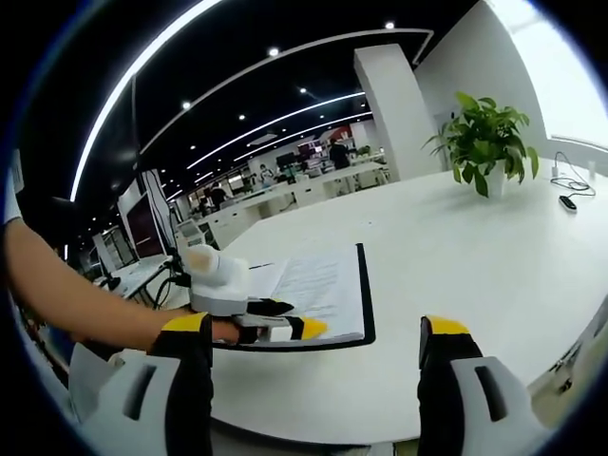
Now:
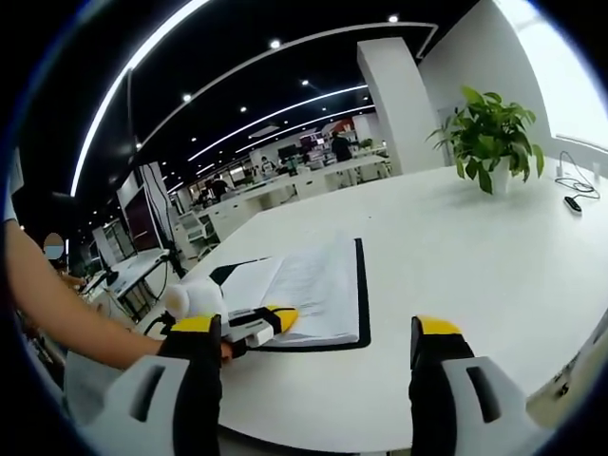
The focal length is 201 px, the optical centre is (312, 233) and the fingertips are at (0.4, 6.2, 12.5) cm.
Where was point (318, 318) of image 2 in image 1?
[324, 319]
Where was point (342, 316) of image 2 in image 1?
[347, 316]
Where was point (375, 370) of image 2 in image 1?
[381, 365]
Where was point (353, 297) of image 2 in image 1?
[357, 299]
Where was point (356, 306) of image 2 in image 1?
[360, 307]
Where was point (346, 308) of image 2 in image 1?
[350, 309]
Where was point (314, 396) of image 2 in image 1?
[323, 392]
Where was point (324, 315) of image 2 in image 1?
[330, 317]
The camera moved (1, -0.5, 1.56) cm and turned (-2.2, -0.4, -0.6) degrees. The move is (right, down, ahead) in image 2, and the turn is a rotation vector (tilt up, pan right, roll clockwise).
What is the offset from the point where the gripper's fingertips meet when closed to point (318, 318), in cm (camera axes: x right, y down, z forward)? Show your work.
In image 1: (324, 319)
Lens distortion: small
Without the rotation = (324, 319) rotated by (2.2, 0.4, 0.6) degrees = (324, 310)
Shift in y = 310 - 318 = -8 px, too small to triangulate
Depth by eye ~ 28.1 cm
Right of the camera ~ 0.9 cm
Down from the camera ~ 12.8 cm
Offset = (right, down, depth) - fingertips = (0.9, 12.8, 28.1) - (0.4, 6.2, 12.5) = (0.5, 6.6, 15.6) cm
Between the fingers? no
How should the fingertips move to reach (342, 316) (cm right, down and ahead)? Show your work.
In image 1: (347, 316)
Lens distortion: small
Without the rotation = (347, 316) rotated by (2.2, 0.4, 0.6) degrees = (347, 308)
Shift in y = 308 - 316 = -8 px, too small to triangulate
Depth by eye ~ 27.0 cm
Right of the camera ~ 4.3 cm
Down from the camera ~ 12.0 cm
Offset = (right, down, depth) - fingertips = (4.3, 12.0, 27.0) - (0.4, 6.2, 12.5) = (3.9, 5.8, 14.5) cm
Between the fingers? no
